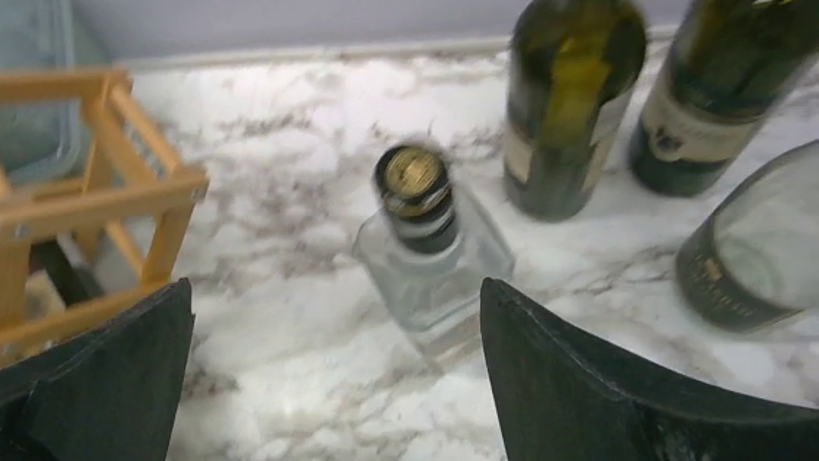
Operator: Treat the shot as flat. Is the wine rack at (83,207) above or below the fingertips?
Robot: above
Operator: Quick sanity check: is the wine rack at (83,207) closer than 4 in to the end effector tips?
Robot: no
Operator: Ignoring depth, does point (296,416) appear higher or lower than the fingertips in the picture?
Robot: lower
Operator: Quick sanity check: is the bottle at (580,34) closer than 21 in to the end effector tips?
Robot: yes
